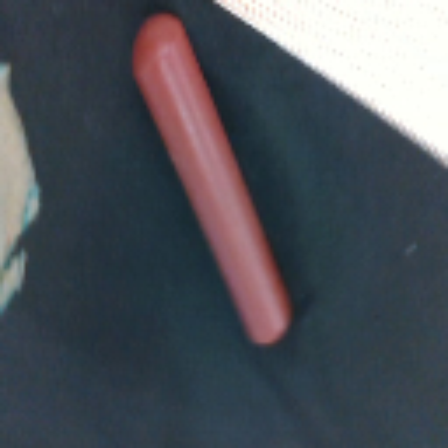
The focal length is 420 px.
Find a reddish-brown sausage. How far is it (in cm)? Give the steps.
Location: (211, 176)
Edges: (187, 189), (239, 169)
Size in pixels = √((239 - 187)² + (189 - 169)²) = 56 px
Real size ≈ 1.9 cm
Distance = focal length × real size / size in pixels = 420 × 1.9 / 56 = 14.2 cm
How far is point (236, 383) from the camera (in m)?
0.186
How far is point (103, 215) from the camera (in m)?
0.162
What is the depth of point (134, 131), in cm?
15.1
